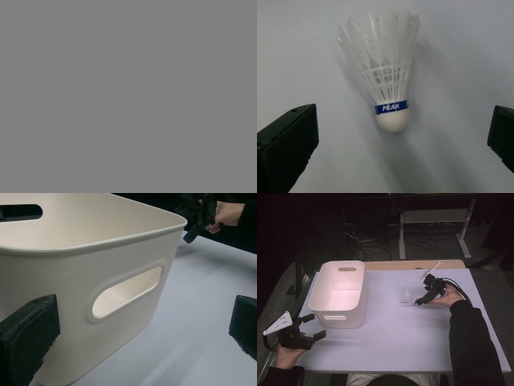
When the spot at pixel (328, 109) and the shuttlecock at (388, 72) are compared by camera distance, the farther is the spot at pixel (328, 109).
Measured in 3D, the distance from the spot at pixel (458, 115) to the shuttlecock at (388, 72) is 7 centimetres.
Relative to the camera, the spot at pixel (458, 115) sits at a depth of 14 centimetres.
Of the spot at pixel (402, 151) and the spot at pixel (485, 13), nearest the camera position is the spot at pixel (402, 151).
The camera depth at the spot at pixel (275, 43) is 18 centimetres.
The spot at pixel (436, 55) has a depth from the camera of 16 centimetres.
The camera sees the spot at pixel (455, 88) at a depth of 15 centimetres.
Straight-line distance, the spot at pixel (436, 55) to the spot at pixel (485, 13): 6 centimetres.
